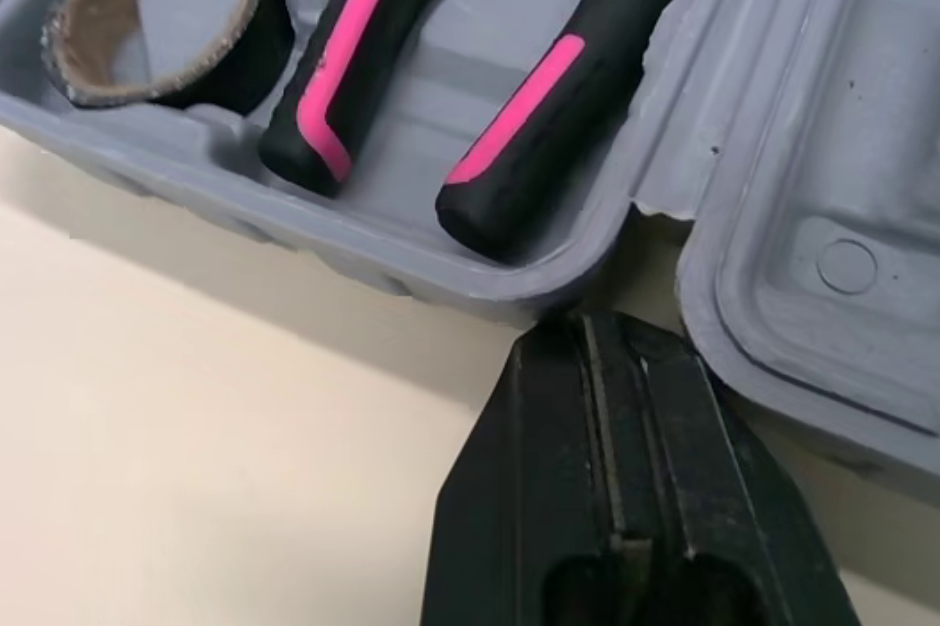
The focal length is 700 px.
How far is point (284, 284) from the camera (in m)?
0.116
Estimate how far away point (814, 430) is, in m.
0.071
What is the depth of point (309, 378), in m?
0.109
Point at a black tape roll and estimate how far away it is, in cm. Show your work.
Location: (238, 66)
Edge pixels: (55, 10), (290, 18)
Span in pixels = √((290 − 55)² + (18 − 10)²) = 235 px
Physical span ≈ 3.8 cm
Distance from the camera = focal length × physical span ÷ span in pixels = 700 × 3.8 ÷ 235 = 11.3 cm
